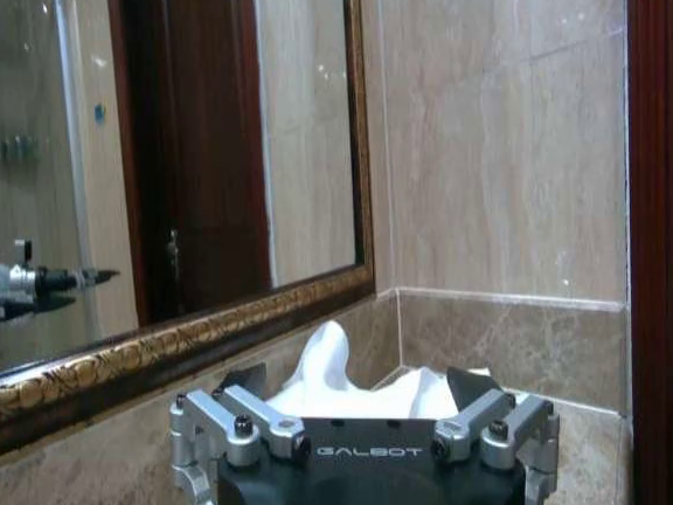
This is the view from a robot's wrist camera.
- the towel located at [339, 378] camera depth: 0.5 m
- range to the spot at pixel [62, 16]: 1.6 m
- the spot at pixel [130, 186] camera range: 1.4 m
- the spot at pixel [365, 295] observed depth: 0.6 m
- greater camera distance (the spot at pixel [99, 310], the spot at pixel [196, 182]): the spot at pixel [99, 310]
